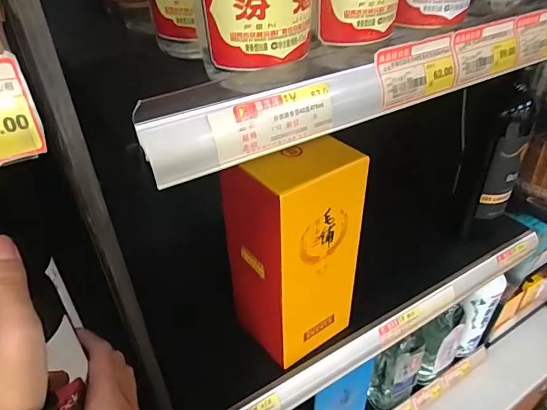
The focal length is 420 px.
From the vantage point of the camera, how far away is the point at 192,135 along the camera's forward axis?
0.216 metres

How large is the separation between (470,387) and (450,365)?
16.61 inches

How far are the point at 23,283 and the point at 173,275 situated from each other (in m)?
0.284

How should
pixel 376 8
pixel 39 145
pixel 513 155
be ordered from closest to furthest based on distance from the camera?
pixel 39 145 → pixel 376 8 → pixel 513 155

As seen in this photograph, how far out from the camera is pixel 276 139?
0.241 m

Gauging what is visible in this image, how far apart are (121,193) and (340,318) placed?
302 mm

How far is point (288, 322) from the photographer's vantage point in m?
0.418

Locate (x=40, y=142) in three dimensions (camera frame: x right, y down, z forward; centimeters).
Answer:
(-9.5, -2.6, 17.3)

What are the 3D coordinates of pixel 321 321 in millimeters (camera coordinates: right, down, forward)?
(52, 127, 460)

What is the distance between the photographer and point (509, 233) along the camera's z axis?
2.045 feet

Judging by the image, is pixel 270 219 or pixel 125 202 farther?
pixel 125 202

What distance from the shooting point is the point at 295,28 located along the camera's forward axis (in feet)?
0.786

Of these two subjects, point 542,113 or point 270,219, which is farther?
point 542,113

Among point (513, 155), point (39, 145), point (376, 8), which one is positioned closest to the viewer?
point (39, 145)

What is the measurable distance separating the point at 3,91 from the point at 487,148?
0.532 metres

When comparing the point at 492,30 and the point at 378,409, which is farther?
the point at 378,409

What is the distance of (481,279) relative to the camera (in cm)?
58.1

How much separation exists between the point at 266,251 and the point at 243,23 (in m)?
0.207

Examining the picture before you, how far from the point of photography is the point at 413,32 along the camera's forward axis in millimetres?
281

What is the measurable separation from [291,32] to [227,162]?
0.274ft

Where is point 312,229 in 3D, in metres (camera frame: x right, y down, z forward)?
(0.034, 0.021, 0.370)

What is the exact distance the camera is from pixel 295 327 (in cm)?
43.3

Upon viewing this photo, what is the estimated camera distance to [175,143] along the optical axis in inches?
8.35
